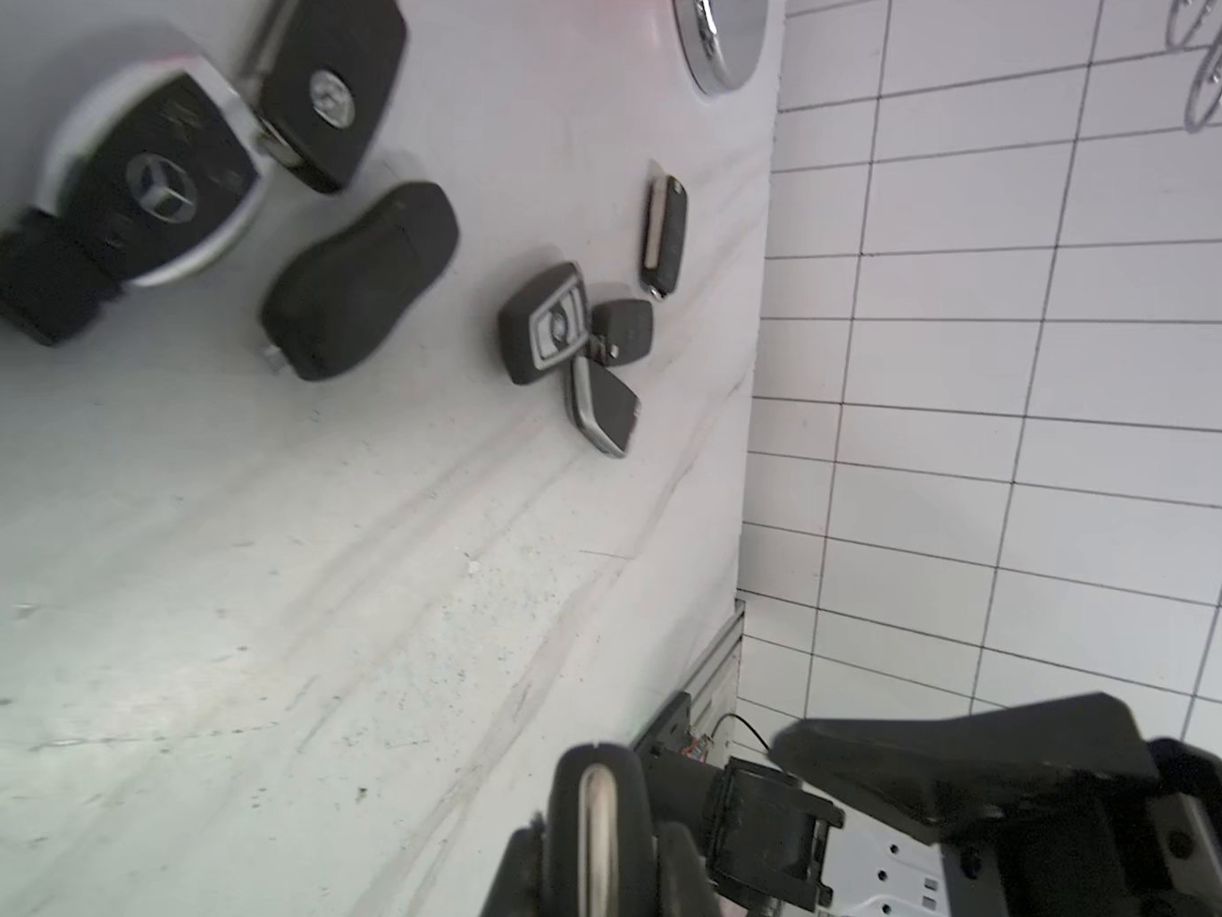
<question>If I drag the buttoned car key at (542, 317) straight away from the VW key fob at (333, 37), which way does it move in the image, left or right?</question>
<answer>right</answer>
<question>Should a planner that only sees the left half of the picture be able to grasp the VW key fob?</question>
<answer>yes</answer>
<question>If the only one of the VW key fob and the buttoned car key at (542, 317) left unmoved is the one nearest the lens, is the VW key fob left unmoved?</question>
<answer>yes</answer>
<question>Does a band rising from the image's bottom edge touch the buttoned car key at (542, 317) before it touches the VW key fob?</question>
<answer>yes</answer>
